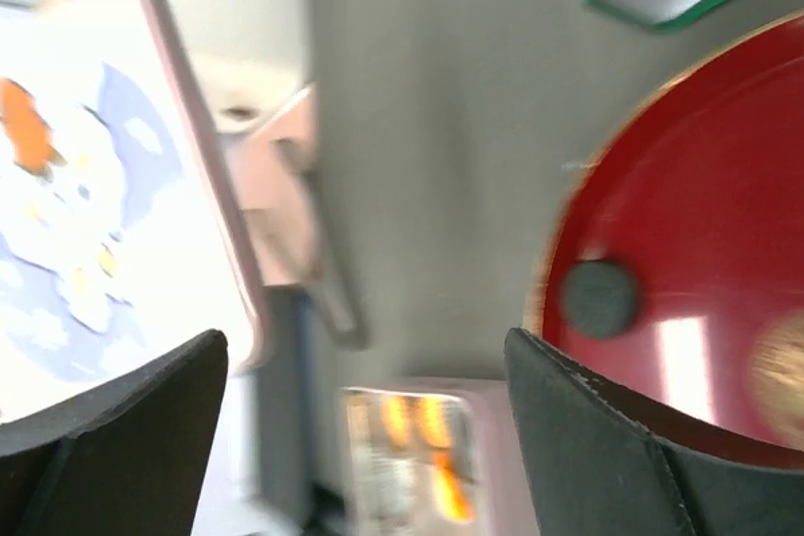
**Question:** Suppose another picture is butted against this photo's left edge. Is the black round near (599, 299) nearer that shared border than the opposite edge?
[A] no
[B] yes
**Answer:** [A]

**Question:** Would a gripper entering from the left border of the photo reach the black round sooner than one entering from the right border?
[A] no
[B] yes
**Answer:** [A]

